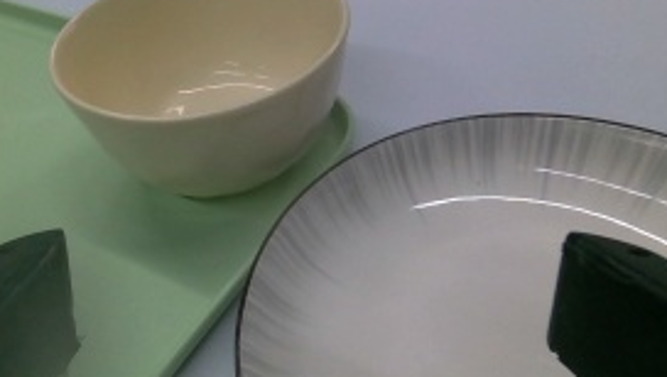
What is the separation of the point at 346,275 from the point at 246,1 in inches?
5.71

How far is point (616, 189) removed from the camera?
0.684 feet

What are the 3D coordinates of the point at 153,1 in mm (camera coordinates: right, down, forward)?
(-85, -89, 247)

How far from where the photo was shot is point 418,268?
0.199 m

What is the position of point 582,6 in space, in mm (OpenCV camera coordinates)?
(138, -102, 326)

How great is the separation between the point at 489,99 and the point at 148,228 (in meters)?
0.172

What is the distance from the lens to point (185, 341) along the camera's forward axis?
172 mm

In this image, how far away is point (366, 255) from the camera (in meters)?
0.198

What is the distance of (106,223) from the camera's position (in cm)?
22.0

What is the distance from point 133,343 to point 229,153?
76mm

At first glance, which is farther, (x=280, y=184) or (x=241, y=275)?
(x=280, y=184)

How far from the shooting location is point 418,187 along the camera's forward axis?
0.214m

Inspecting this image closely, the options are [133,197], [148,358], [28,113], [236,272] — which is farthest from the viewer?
[28,113]

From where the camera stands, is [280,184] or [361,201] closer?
[361,201]

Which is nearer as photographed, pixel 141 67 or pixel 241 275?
pixel 241 275

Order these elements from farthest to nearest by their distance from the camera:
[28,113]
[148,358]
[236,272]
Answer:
1. [28,113]
2. [236,272]
3. [148,358]

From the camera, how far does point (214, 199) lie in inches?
8.93

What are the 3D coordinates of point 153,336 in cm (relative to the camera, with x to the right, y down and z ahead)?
(-6.4, 5.3, 18.1)

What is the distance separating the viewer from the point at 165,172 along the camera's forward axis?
19.7cm

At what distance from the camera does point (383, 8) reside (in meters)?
0.340

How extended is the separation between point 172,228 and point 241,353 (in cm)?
8.2

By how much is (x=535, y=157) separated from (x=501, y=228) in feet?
0.102

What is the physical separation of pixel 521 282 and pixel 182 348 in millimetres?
120
